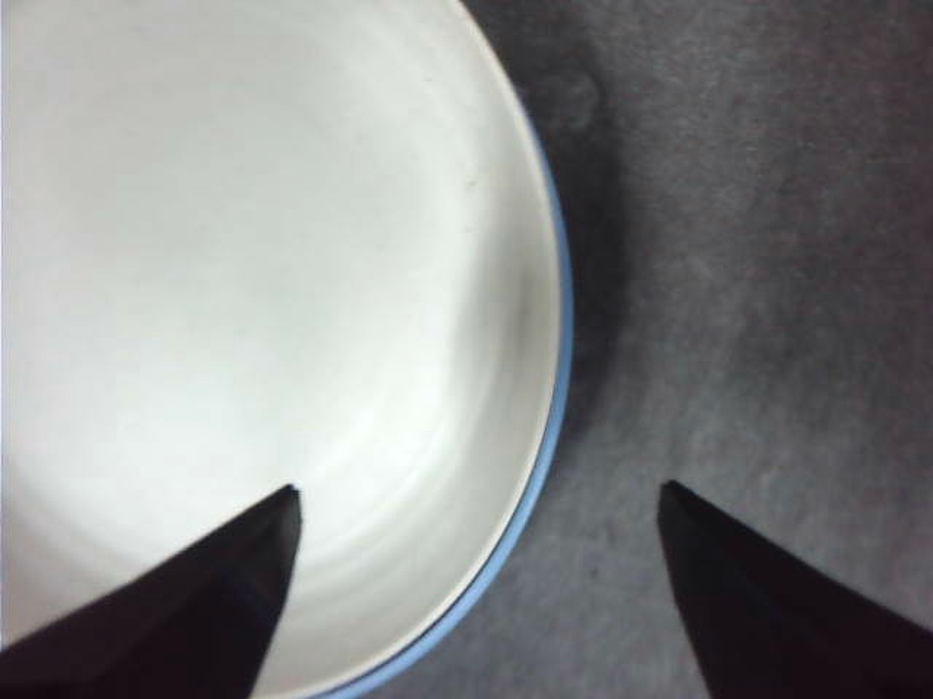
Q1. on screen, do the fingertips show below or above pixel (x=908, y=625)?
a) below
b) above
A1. b

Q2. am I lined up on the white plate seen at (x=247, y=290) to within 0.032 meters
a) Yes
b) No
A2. b

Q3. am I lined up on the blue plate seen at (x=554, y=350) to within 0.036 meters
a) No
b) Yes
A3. b

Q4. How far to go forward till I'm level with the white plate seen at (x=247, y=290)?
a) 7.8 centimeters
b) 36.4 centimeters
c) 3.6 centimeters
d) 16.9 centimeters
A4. a

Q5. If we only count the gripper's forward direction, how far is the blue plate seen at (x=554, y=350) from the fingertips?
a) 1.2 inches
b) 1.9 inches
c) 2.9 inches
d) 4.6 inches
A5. a

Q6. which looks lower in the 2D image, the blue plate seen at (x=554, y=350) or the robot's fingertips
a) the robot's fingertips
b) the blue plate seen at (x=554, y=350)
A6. a

